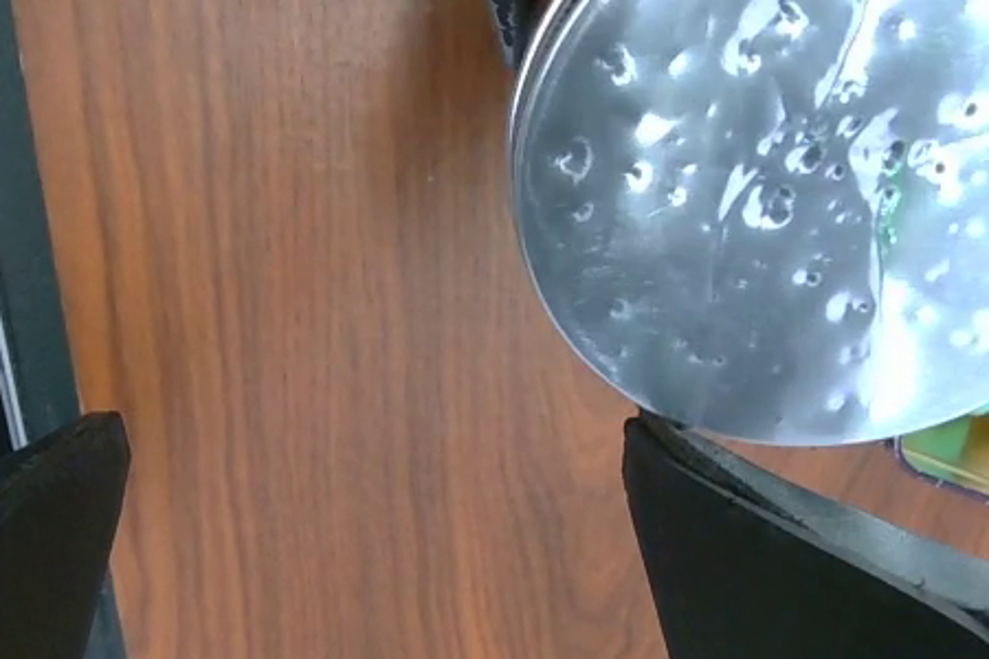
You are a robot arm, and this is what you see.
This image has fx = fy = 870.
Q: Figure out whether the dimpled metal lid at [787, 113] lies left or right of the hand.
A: right
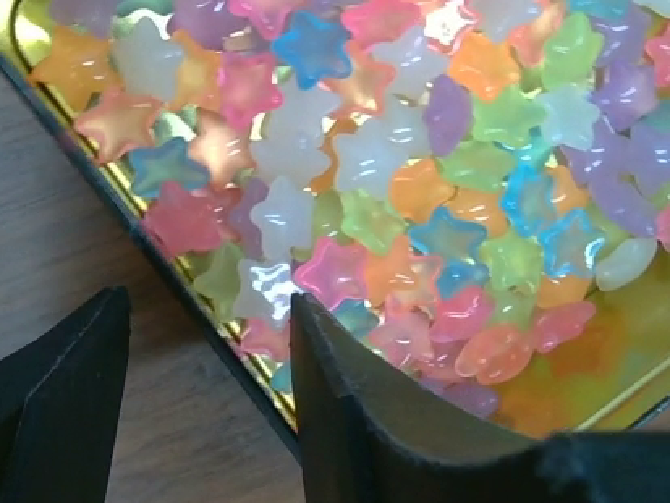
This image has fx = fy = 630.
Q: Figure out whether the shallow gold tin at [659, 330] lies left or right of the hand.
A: right
